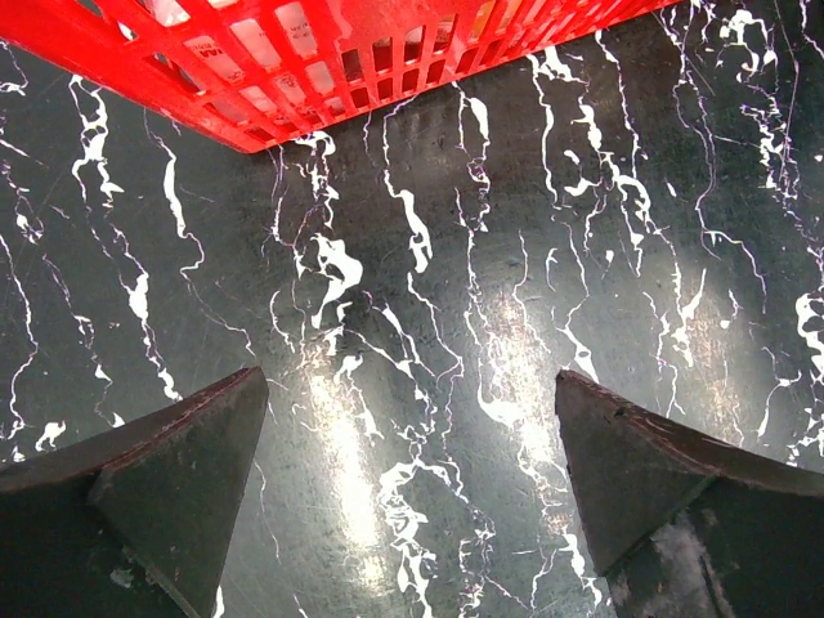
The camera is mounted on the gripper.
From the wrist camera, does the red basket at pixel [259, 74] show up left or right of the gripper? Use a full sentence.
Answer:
Relative to the end effector, the red basket falls on the left.
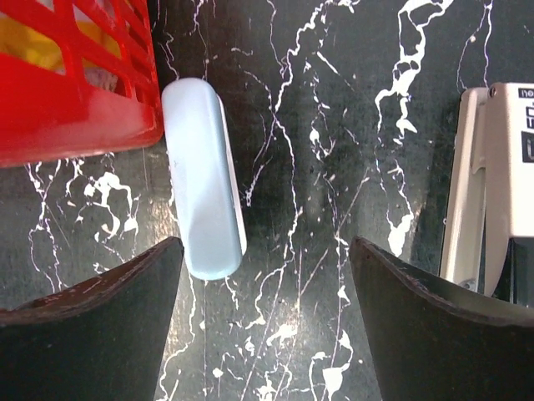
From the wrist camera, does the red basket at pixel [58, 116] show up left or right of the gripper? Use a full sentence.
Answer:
Relative to the end effector, the red basket falls on the left.
